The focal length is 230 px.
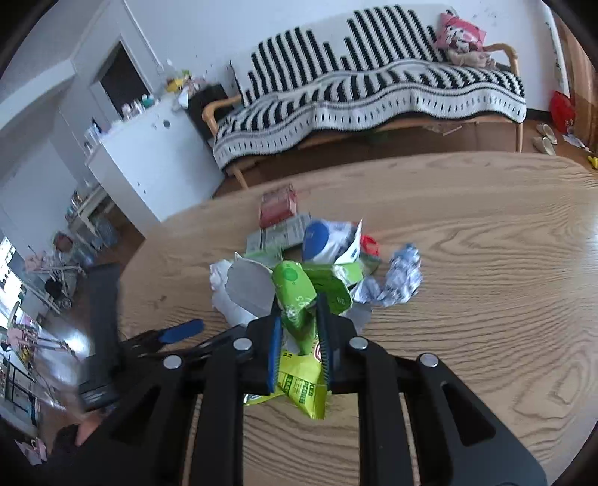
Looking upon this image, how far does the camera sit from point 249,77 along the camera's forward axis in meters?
1.213

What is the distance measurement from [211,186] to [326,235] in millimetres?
1666

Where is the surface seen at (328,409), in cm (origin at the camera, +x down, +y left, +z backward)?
(14.2, -2.4, -15.9)

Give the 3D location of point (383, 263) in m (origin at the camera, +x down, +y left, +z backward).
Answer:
(0.020, -0.091, -0.240)

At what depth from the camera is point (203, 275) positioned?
346 millimetres

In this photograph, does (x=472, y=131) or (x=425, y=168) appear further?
(x=472, y=131)

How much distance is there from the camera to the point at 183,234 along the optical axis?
1.561 ft

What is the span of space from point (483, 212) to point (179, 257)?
1.708ft

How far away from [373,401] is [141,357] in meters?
0.158

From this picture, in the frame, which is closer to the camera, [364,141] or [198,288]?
[198,288]

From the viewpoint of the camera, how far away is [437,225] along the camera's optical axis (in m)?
0.241

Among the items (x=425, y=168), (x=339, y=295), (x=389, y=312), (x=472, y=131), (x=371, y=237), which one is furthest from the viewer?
(x=472, y=131)

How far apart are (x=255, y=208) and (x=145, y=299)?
0.954 feet

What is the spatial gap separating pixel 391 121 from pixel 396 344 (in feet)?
3.014

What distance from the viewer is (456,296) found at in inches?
7.07

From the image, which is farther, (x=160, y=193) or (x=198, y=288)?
(x=160, y=193)

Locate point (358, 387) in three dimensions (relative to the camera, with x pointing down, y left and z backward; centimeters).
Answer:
(4.7, -1.9, -6.3)

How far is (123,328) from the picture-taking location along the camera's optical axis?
1.112ft

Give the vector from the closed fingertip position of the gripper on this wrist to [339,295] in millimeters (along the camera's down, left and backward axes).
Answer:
(-5, -23, -9)

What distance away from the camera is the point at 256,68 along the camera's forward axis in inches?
46.17

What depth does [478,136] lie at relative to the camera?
3.360 feet

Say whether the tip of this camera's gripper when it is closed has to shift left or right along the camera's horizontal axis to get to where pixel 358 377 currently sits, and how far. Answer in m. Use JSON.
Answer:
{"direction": "right", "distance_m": 0.018}

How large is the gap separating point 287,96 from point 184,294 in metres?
1.061

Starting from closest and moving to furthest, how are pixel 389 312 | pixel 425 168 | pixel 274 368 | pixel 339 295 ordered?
pixel 274 368 < pixel 339 295 < pixel 389 312 < pixel 425 168

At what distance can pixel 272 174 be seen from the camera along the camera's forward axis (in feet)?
5.090

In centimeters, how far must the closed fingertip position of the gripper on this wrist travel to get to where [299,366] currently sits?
5.8

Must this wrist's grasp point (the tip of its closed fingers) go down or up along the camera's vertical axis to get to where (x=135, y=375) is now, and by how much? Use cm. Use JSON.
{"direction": "down", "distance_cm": 4.9}
